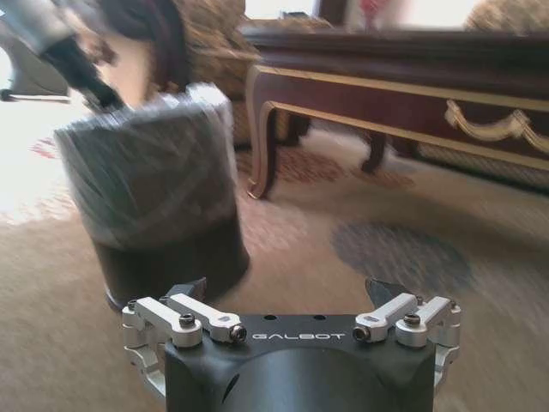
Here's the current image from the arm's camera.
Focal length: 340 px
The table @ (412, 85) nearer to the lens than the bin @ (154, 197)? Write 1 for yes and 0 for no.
0
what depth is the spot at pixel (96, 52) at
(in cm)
108.4 centimetres
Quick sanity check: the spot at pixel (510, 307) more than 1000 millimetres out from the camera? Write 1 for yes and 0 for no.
0
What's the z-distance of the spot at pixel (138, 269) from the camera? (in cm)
42.3 centimetres
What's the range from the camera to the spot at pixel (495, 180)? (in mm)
1672 millimetres
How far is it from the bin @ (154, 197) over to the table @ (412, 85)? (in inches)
22.4 inches
